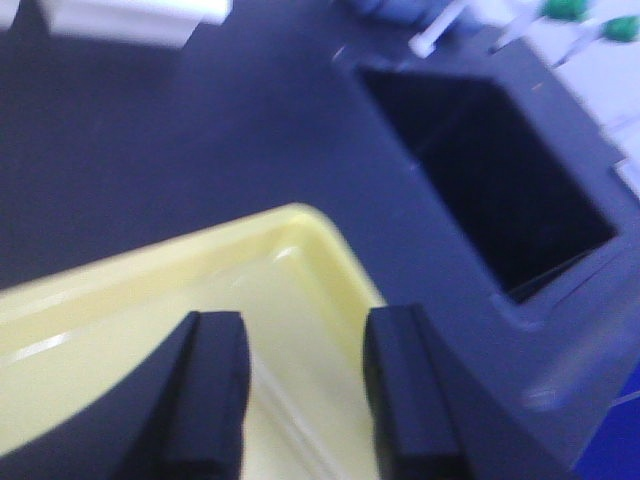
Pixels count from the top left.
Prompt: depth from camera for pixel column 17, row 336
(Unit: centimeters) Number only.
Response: 26.9

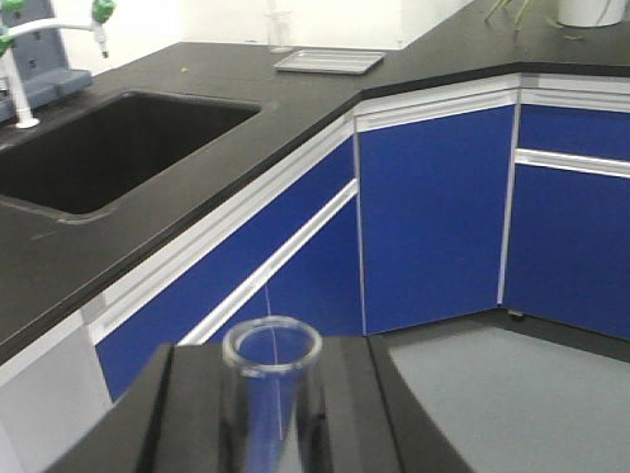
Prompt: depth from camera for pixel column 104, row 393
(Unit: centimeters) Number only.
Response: 86.3

